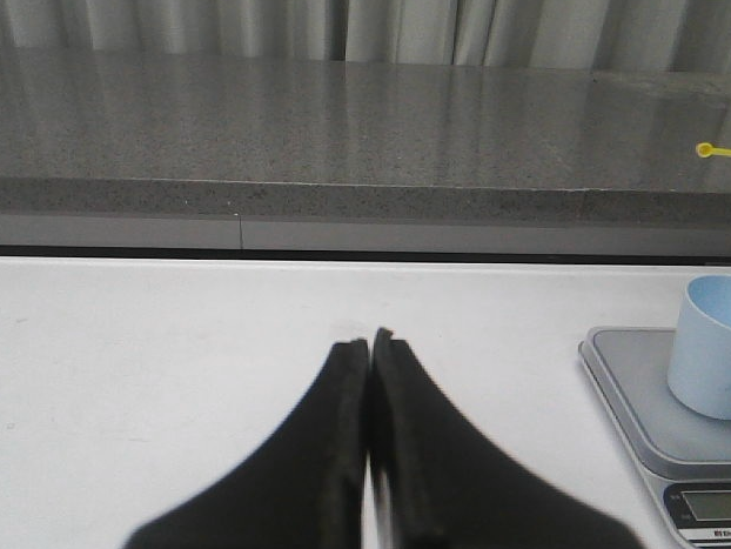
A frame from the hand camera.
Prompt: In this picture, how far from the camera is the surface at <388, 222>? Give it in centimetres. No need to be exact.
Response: 64 cm

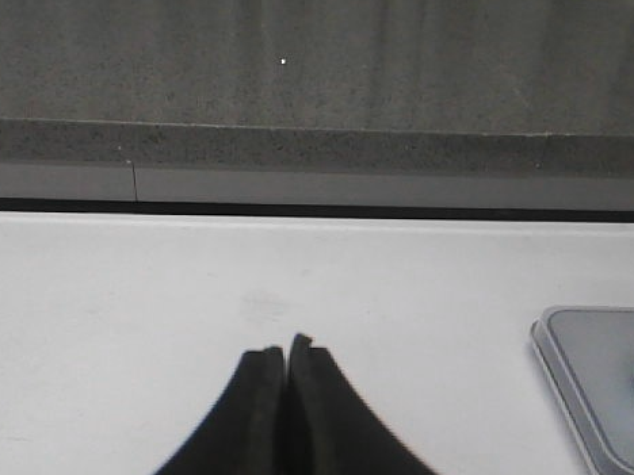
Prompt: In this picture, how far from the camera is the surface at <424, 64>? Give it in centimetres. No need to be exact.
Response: 73 cm

